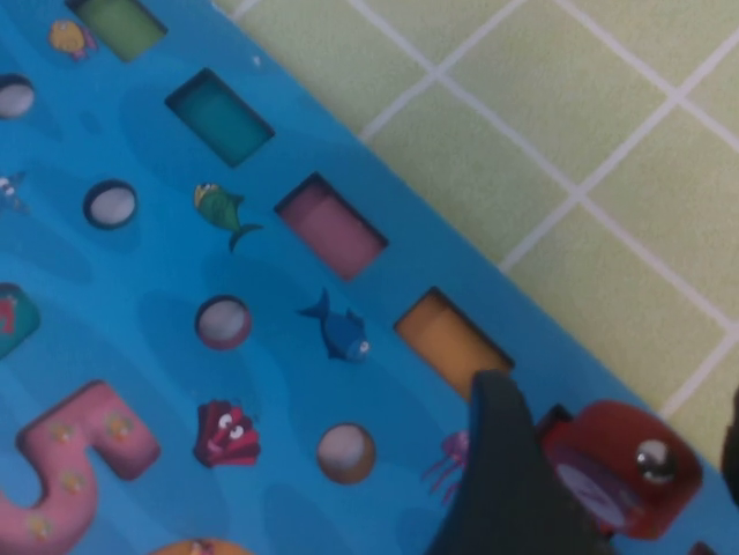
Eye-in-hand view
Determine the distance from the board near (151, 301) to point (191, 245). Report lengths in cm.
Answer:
1.5 cm.
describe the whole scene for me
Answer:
a blue sea-themed puzzle board lies on a pale yellow-green surface with a grid of light lines. it has colored rectangular slots, round holes and little cartoon sea creatures, plus a pink number 5 piece. dark gripper fingers are near a red piece with a shiny metal knob at the lower right.
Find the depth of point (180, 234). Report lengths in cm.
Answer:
15.9 cm.
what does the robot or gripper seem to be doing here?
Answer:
it seems to be handling a red puzzle piece with a metal knob, by a slot in the board.
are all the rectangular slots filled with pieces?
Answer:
no, several are empty
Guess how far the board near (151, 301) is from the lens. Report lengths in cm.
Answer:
15.5 cm.
